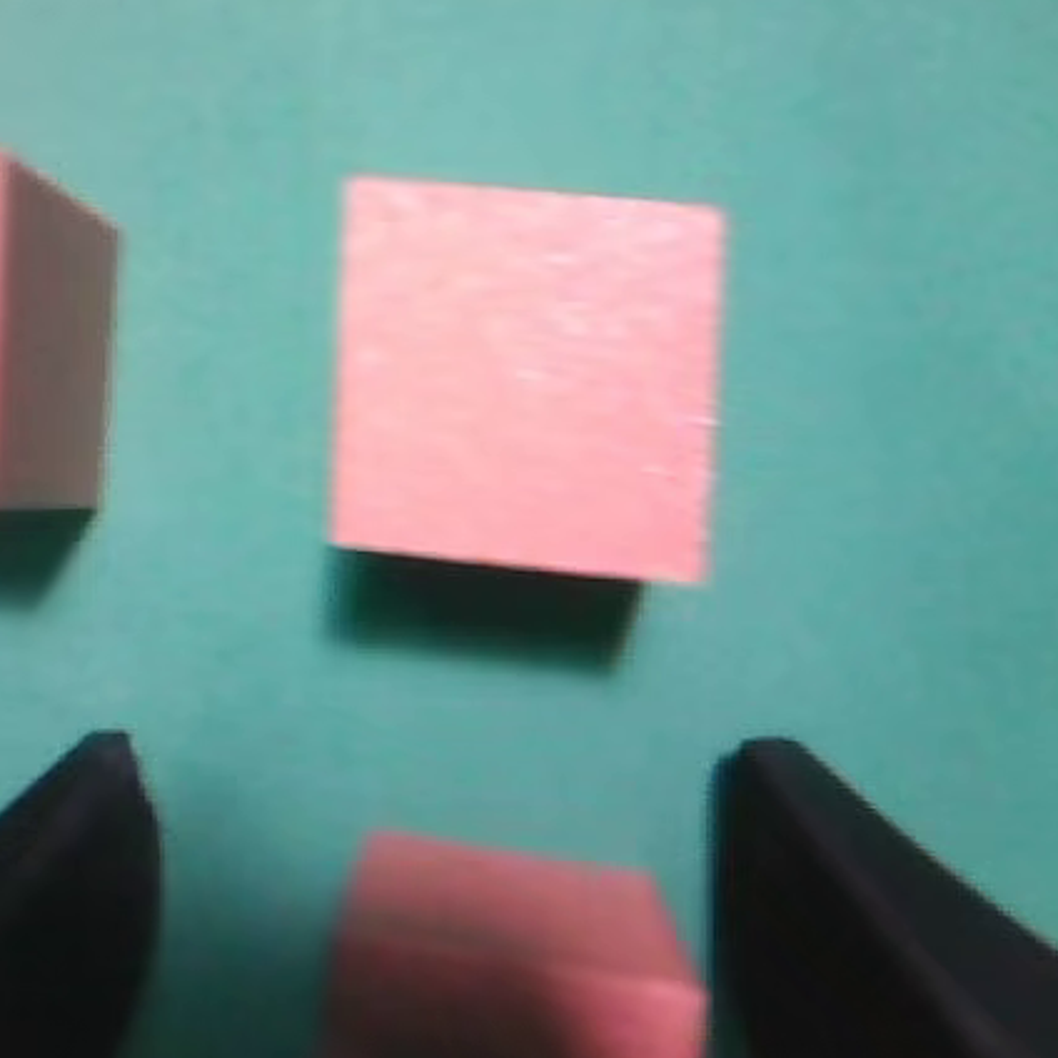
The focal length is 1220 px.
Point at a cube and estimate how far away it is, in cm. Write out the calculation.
Position in the image: (512, 961)
Edges: (333, 966), (692, 966)
Apparent span = 692 - 333 = 359 px
Real span ≈ 2.9 cm
Distance = focal length * real span / apparent span = 1220 * 2.9 / 359 = 9.9 cm
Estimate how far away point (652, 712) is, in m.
0.123
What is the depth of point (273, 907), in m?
0.125
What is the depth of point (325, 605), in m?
0.126
